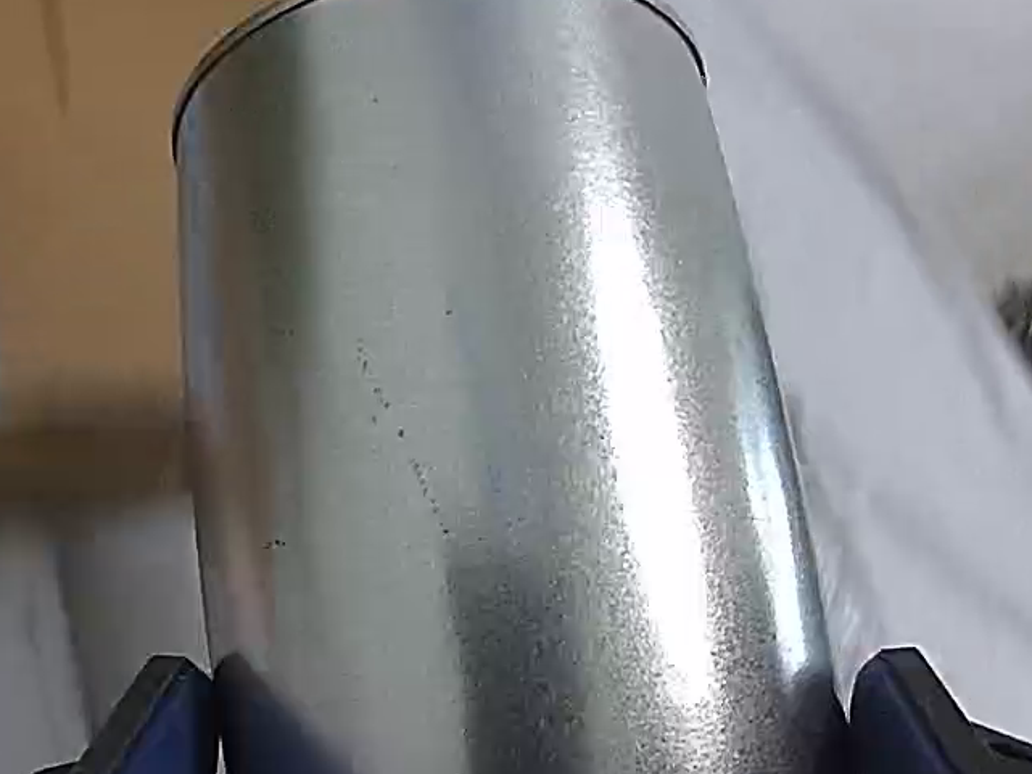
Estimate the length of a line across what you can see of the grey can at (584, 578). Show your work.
Actual size ≈ 6.9 cm
Edge pixels: (212, 645), (807, 539)
Apparent size = √((807 - 212)² + (645 - 539)²) = 604 px
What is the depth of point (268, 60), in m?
0.12
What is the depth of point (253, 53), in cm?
11.8
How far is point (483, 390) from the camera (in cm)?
10.1
